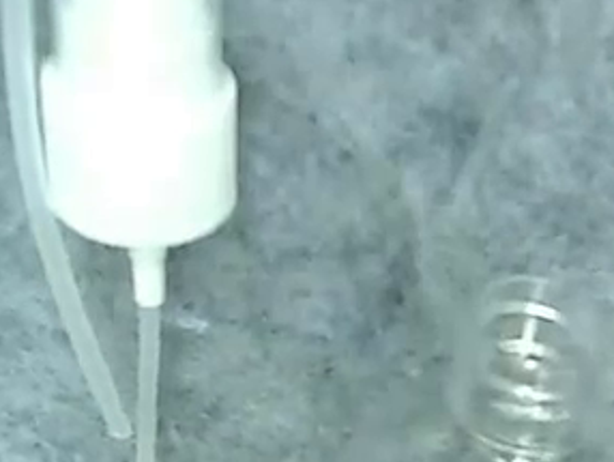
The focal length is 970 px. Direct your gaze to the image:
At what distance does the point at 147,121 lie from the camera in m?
0.114

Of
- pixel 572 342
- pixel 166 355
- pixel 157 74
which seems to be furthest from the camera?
pixel 166 355

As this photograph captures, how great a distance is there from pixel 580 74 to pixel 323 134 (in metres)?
0.034

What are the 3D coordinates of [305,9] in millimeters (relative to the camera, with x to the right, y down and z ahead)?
(0, -26, 120)

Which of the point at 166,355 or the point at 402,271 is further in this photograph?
the point at 166,355

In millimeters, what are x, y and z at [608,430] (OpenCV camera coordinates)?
(45, 30, 140)

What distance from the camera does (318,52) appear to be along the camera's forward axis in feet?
0.400

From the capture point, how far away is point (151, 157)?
115 millimetres

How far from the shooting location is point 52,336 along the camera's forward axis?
0.529 ft

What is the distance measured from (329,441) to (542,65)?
0.072 m

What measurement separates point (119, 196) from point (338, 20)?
3.3cm

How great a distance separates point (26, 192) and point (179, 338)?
31 millimetres

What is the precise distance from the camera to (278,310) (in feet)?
0.479

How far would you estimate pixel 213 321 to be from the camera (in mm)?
151

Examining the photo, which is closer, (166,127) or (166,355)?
(166,127)

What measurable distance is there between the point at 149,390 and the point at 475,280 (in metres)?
0.061

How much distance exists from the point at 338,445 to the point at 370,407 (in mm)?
10

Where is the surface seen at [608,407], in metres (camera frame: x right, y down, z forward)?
(0.045, 0.026, 0.138)

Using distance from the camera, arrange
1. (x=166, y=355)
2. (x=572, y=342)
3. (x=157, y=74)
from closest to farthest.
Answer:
1. (x=157, y=74)
2. (x=572, y=342)
3. (x=166, y=355)

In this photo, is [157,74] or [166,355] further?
[166,355]

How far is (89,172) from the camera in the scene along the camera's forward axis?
11.8 centimetres

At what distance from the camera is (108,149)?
11.6 centimetres

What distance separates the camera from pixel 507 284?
5.19 inches
